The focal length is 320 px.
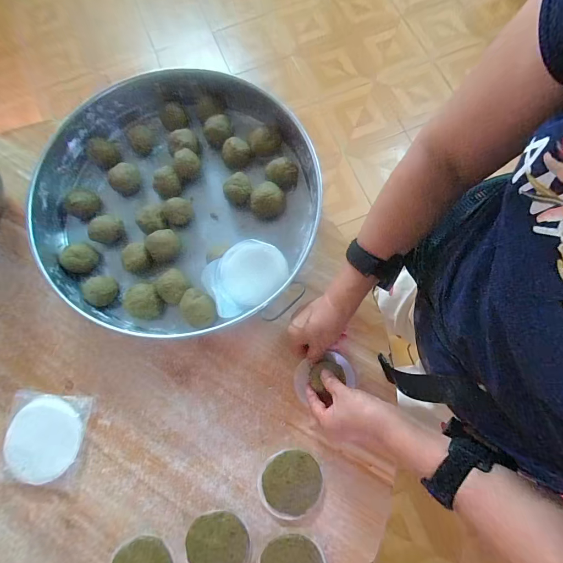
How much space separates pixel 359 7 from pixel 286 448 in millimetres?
2184

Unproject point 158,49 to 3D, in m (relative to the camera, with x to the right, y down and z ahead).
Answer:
(-0.693, -1.309, 1.784)

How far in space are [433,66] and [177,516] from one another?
2.05m

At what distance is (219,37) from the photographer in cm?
165.4

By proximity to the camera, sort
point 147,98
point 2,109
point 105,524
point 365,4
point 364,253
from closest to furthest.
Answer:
point 364,253 < point 105,524 < point 147,98 < point 2,109 < point 365,4

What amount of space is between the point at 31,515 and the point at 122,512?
126mm

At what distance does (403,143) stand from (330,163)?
13.96 inches

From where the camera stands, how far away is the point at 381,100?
158.0cm

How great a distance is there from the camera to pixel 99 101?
51.7 cm

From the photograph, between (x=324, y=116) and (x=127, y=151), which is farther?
(x=324, y=116)

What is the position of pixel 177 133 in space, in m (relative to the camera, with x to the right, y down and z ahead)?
(-0.174, -0.249, 0.532)

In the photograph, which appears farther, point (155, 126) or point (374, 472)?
point (155, 126)

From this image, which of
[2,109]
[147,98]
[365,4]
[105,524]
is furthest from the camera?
[365,4]

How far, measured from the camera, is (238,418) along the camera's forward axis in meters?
0.46

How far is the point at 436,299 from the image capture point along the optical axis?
330 millimetres

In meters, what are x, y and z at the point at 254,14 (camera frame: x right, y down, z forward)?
(-0.134, -1.342, 1.591)

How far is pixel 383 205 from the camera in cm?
34.0

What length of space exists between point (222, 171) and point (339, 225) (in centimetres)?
91.7

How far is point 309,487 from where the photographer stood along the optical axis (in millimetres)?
435

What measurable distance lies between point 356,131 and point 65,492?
5.422 ft

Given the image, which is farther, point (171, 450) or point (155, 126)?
point (155, 126)

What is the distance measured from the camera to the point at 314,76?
5.286ft

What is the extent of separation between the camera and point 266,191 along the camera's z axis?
504 mm
